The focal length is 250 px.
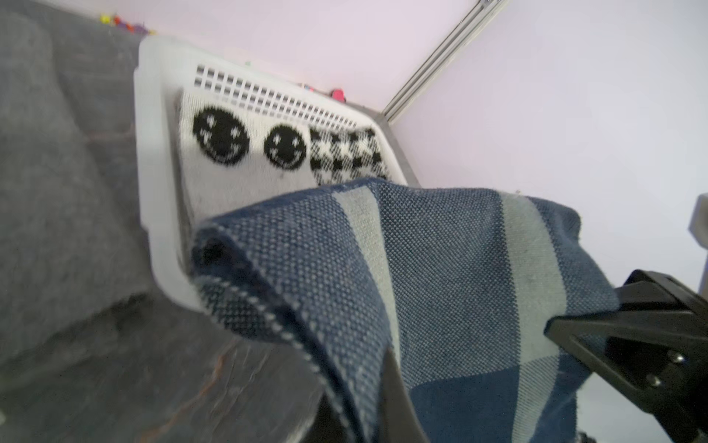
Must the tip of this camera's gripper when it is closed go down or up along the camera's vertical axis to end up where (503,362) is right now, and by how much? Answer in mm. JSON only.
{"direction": "down", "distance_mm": 44}

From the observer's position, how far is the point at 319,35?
50.8 centimetres

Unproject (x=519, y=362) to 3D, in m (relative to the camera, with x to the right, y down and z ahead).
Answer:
(0.117, 0.096, 0.176)

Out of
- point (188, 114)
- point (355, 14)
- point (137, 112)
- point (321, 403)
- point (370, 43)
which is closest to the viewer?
point (321, 403)

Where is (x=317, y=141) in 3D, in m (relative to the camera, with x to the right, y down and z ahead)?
(-0.059, -0.113, 0.389)

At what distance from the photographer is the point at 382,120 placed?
781mm

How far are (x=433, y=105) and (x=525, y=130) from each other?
246mm

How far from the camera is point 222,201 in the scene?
27.2cm

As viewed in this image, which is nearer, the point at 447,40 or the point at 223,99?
the point at 223,99

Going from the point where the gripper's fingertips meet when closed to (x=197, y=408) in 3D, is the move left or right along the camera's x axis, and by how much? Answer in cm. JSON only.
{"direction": "left", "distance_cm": 14.1}

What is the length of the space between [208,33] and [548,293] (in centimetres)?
57.1

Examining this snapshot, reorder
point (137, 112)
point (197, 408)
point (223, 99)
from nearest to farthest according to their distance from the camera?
point (137, 112) < point (197, 408) < point (223, 99)

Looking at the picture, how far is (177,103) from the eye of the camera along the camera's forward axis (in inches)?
10.75

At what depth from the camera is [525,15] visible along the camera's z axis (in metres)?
0.564

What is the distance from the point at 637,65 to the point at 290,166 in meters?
0.660

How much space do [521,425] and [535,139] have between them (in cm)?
57.3

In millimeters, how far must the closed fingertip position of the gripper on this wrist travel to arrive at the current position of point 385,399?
30

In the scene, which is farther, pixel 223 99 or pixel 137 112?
pixel 223 99

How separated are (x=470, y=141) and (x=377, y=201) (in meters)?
0.631

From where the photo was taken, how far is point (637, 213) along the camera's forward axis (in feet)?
1.562

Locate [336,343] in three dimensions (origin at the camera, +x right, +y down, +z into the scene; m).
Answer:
(-0.005, 0.032, 0.067)

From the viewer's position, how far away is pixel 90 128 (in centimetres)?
26.3

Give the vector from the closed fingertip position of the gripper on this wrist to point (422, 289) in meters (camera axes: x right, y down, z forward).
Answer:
(0.040, -0.010, 0.054)

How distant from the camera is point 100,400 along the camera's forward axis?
189mm

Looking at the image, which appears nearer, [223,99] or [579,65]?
[223,99]

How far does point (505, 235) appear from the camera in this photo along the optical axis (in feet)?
0.573

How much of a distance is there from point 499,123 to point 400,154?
26.6 cm
